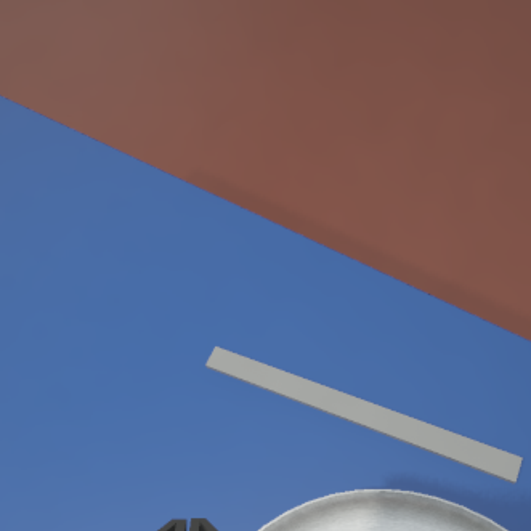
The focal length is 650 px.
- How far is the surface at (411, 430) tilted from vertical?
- 90°
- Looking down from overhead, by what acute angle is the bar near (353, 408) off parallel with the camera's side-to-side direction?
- 24°
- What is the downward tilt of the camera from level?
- 55°
